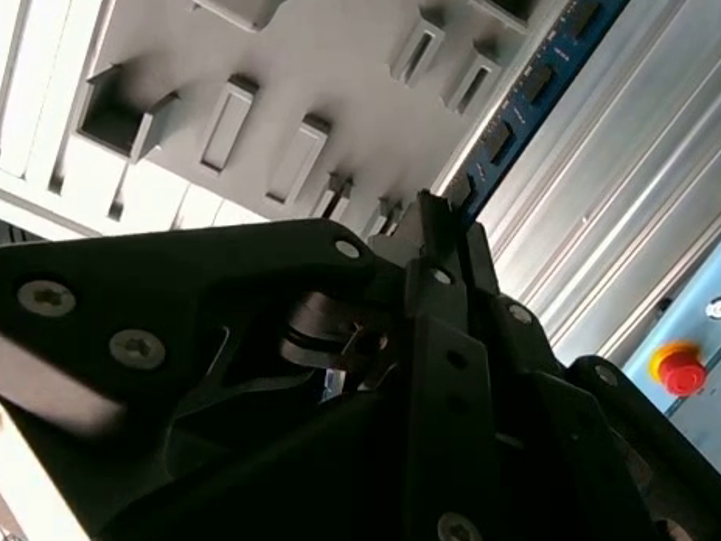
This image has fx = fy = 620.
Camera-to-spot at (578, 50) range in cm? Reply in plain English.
It's 14.0 cm away.

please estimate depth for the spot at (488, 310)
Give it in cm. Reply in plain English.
It's roughly 12.8 cm from the lens.

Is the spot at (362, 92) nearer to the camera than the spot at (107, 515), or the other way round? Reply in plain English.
The spot at (107, 515) is closer.

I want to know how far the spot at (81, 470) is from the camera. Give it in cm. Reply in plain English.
Looks like 7.2 cm.

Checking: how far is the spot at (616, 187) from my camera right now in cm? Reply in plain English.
38.9 cm, roughly.

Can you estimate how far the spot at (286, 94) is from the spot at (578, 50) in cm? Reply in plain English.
The distance is about 24.9 cm.

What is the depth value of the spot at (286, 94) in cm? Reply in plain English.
It's roughly 36.5 cm from the lens.

